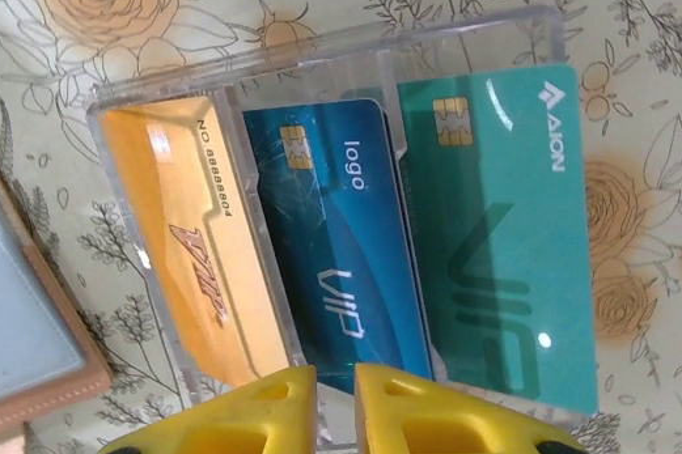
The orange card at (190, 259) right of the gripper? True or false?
false
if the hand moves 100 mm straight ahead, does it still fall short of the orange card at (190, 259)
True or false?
false
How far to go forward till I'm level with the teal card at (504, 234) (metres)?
0.033
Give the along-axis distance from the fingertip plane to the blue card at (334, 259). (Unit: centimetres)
4.2
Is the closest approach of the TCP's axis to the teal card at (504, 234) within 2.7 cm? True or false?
false
